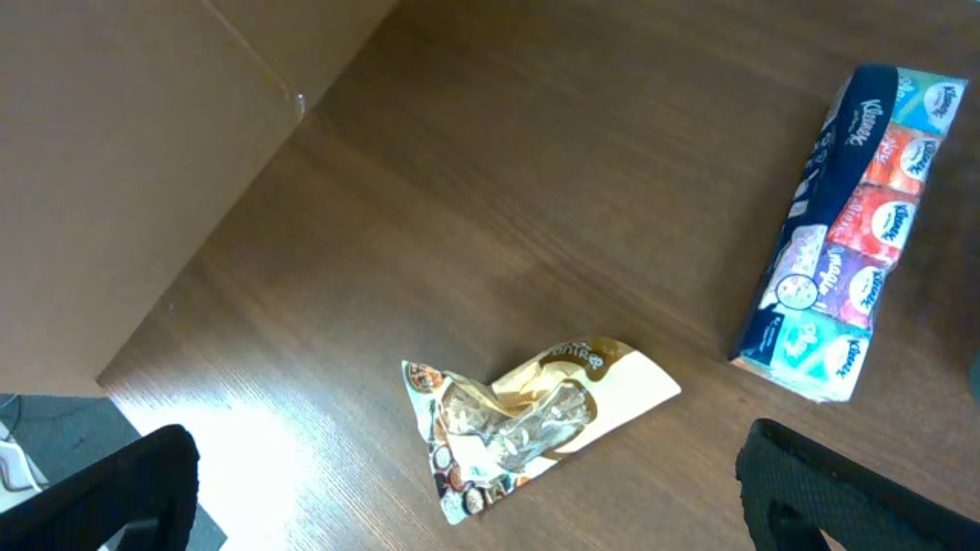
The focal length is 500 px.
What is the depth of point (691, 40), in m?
0.507
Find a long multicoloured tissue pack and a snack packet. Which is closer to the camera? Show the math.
Long multicoloured tissue pack: at (804, 339), depth ≈ 35.1 cm
Snack packet: at (501, 429), depth ≈ 39.2 cm
Comparison: 35.1 < 39.2
Answer: long multicoloured tissue pack
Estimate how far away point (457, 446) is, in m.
0.408
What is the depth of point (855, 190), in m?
0.370
